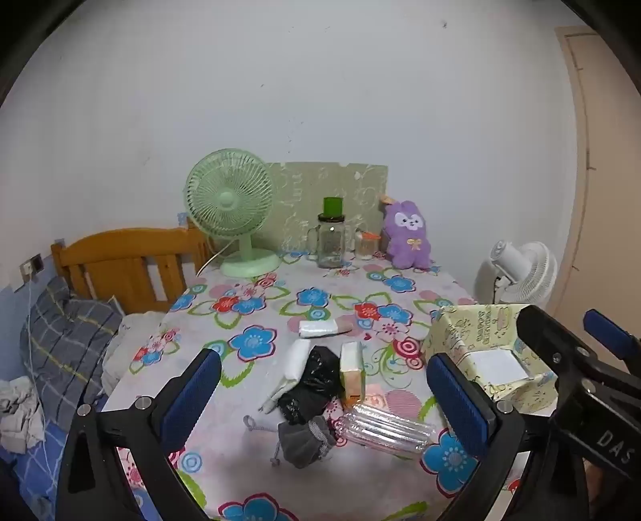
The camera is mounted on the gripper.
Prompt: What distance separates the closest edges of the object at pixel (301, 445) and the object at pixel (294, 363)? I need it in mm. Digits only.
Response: 29

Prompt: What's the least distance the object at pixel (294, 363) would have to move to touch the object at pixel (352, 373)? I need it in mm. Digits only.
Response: 35

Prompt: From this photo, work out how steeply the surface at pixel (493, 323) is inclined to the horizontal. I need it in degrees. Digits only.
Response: 82

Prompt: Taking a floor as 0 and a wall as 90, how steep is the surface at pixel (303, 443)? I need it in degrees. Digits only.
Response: 22

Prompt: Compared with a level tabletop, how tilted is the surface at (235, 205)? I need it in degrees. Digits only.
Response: 79

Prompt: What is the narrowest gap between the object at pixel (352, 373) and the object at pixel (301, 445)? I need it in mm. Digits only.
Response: 37

